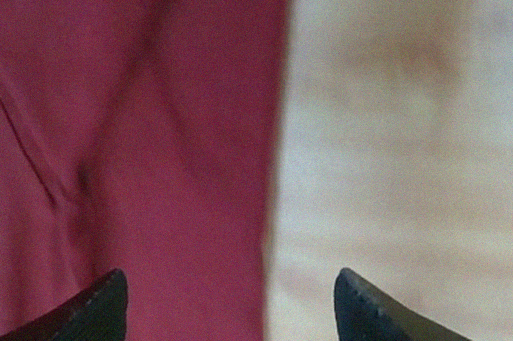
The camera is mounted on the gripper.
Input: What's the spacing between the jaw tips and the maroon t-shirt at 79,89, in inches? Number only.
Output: 4.8
